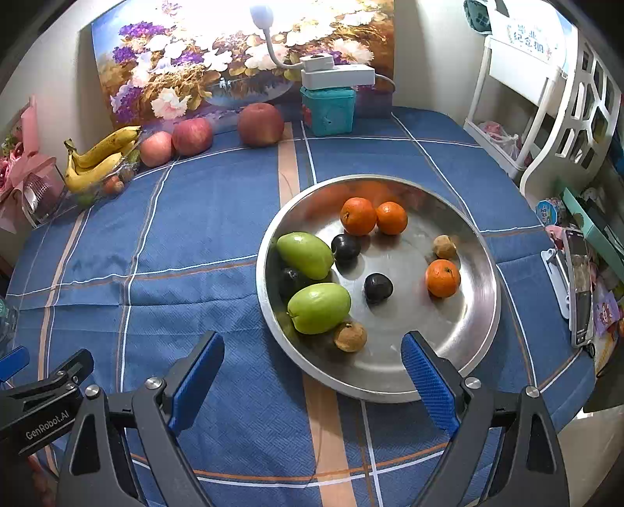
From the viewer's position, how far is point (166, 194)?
0.998 feet

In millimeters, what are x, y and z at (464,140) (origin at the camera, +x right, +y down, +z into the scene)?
(331, -275, 382)

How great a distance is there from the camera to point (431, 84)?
39.4cm

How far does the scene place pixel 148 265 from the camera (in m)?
0.242

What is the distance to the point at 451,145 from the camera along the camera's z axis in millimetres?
363

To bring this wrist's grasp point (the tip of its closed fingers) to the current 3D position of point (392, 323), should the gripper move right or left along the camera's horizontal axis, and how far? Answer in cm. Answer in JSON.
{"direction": "right", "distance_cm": 7.3}

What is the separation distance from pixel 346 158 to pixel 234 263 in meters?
0.218

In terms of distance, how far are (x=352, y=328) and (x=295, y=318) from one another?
45 millimetres

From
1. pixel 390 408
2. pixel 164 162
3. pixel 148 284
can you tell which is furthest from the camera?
pixel 164 162

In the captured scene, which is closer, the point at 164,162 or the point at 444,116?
the point at 164,162

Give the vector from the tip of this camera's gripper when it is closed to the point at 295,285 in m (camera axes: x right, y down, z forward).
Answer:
(-0.014, -0.022, 0.068)

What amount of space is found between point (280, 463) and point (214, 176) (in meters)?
0.356

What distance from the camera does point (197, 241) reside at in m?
0.257

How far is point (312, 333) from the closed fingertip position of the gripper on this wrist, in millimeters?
55

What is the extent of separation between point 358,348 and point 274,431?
0.097 m

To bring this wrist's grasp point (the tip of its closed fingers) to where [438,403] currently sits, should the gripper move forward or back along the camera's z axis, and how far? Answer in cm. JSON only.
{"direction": "back", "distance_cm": 6.1}

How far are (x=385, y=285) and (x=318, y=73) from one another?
0.317 meters

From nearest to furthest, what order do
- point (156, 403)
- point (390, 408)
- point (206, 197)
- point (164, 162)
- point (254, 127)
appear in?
point (156, 403) < point (390, 408) < point (206, 197) < point (254, 127) < point (164, 162)

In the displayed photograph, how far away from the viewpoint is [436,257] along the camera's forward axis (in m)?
0.237

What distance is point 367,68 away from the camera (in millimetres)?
275

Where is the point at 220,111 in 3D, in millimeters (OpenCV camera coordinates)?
(-171, -297, 362)

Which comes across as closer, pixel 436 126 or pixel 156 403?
pixel 156 403

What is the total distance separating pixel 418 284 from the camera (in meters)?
0.222

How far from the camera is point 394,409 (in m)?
0.163

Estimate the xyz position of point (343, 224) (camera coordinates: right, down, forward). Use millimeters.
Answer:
(34, -45, 241)

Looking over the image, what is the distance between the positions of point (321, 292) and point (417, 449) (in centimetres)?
16.0

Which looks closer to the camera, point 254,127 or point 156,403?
point 156,403
